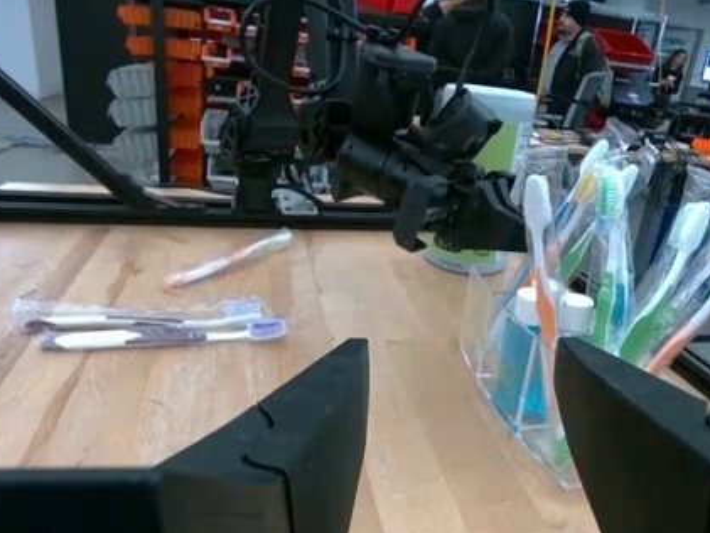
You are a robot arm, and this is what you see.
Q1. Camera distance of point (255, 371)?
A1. roughly 43.0 centimetres

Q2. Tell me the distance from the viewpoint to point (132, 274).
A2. roughly 57.9 centimetres

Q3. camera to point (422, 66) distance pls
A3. roughly 44.3 centimetres

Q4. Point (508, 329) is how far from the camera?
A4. roughly 37.2 centimetres

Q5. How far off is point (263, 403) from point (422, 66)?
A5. roughly 41.4 centimetres

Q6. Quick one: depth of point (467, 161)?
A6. roughly 46.5 centimetres

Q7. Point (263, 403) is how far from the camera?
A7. roughly 7.7 centimetres

